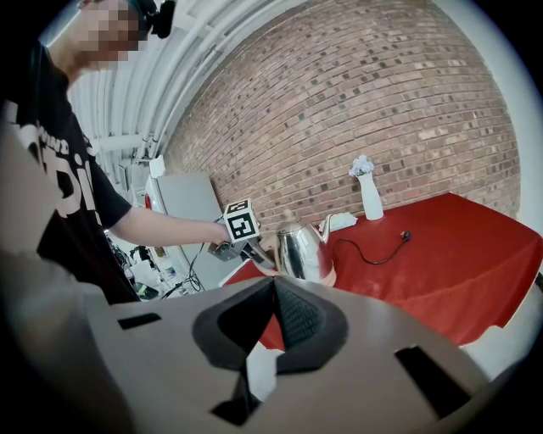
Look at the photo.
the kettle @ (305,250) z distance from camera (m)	0.30
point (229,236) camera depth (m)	0.31
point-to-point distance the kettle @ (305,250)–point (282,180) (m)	0.68
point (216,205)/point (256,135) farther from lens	point (216,205)
